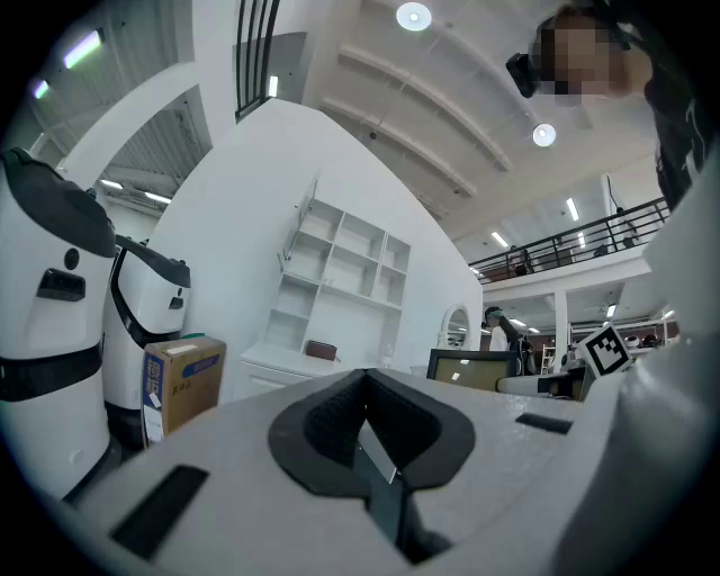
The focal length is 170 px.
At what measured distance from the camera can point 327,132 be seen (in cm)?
172.6

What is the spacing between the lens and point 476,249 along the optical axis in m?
3.933

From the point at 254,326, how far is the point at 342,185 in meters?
1.592

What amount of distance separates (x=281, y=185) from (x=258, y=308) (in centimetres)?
117.5

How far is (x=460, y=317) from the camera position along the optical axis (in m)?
2.034

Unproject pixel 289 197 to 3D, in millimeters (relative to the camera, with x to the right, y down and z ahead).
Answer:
(-672, -843, 1424)

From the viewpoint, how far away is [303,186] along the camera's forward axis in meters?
1.485

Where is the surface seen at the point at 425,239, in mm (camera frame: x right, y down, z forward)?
(797, -590, 1979)

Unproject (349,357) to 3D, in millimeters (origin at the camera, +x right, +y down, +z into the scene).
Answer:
(-103, 613, 1410)

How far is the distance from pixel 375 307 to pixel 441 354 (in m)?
1.284

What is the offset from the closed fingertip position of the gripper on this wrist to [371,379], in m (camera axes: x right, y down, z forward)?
(-0.001, 0.004, -0.013)

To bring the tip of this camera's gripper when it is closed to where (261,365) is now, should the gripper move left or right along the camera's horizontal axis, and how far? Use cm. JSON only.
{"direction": "left", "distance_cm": 46.5}

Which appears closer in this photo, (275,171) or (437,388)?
(437,388)

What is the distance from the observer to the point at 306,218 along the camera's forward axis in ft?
4.463

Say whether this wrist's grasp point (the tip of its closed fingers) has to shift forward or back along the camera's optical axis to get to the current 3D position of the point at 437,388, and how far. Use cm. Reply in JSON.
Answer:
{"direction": "back", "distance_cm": 3.2}

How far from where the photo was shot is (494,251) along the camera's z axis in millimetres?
3923

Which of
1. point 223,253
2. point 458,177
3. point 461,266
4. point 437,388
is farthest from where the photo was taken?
point 458,177

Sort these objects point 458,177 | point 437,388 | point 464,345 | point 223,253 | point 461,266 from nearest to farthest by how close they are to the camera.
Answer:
point 437,388
point 223,253
point 464,345
point 461,266
point 458,177

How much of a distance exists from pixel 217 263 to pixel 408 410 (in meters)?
1.605

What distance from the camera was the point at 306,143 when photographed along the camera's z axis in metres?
1.578

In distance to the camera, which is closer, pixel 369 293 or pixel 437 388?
pixel 437 388

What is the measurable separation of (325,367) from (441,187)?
15.921 ft

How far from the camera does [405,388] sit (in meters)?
0.081

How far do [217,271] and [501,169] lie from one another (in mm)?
5716

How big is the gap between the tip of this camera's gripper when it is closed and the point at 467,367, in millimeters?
234

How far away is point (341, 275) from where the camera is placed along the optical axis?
4.937 ft

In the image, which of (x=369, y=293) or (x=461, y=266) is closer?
(x=369, y=293)
